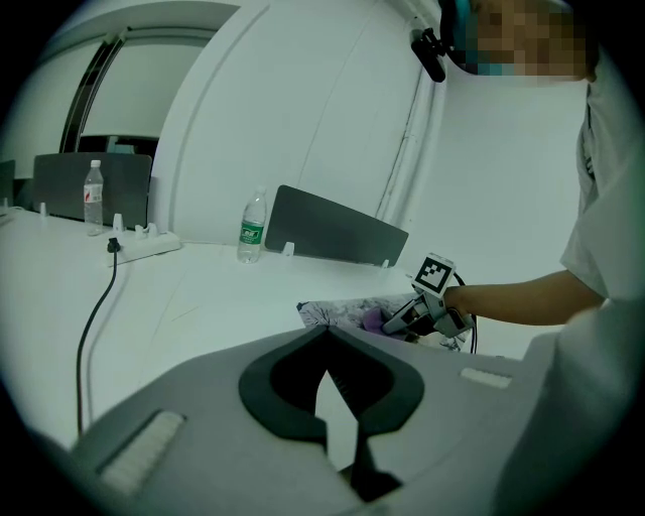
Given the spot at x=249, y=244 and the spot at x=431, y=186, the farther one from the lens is the spot at x=431, y=186.
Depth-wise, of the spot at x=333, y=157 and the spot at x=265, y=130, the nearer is the spot at x=265, y=130.
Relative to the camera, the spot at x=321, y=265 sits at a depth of 0.618 metres.
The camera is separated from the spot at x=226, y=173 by 0.470 metres.
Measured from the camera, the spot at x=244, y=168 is 0.493 metres away.
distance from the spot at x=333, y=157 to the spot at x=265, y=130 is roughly 0.311 metres
